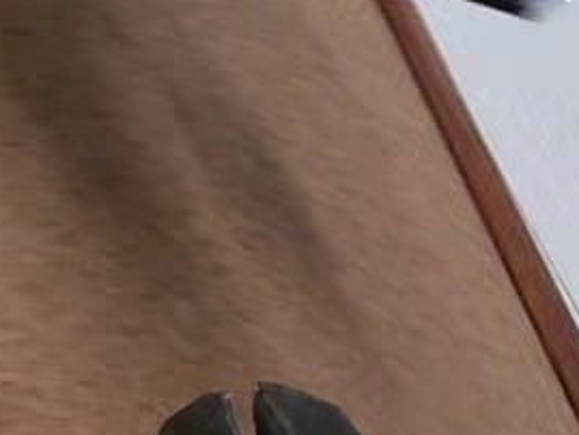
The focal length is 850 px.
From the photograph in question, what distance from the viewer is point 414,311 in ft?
0.731

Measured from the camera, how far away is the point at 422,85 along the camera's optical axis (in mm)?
296

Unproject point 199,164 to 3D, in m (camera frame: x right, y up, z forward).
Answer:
(-0.022, 0.012, 0.207)

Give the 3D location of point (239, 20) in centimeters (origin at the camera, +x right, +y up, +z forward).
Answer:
(-1.5, 5.6, 25.7)

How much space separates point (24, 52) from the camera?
0.196 m

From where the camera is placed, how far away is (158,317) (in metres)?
0.171

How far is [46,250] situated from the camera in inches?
6.48

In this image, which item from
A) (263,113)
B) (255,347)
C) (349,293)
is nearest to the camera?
(255,347)

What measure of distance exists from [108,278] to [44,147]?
1.34 inches

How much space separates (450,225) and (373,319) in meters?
0.058

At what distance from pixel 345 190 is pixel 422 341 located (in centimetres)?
4.6

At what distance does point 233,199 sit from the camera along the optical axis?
207mm

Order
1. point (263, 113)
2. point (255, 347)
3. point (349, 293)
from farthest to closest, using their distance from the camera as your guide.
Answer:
point (263, 113)
point (349, 293)
point (255, 347)

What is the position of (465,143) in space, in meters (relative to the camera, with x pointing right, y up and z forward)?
(0.056, 0.023, 0.289)

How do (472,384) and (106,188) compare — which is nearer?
(106,188)

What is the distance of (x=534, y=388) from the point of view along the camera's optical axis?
23.3 centimetres

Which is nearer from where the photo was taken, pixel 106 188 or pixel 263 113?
pixel 106 188

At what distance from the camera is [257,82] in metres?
0.243

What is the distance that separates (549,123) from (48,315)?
0.262 m

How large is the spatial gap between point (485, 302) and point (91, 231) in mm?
119

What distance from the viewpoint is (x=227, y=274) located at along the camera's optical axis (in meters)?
0.190

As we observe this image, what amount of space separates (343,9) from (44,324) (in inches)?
7.07

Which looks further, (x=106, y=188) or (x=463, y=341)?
(x=463, y=341)
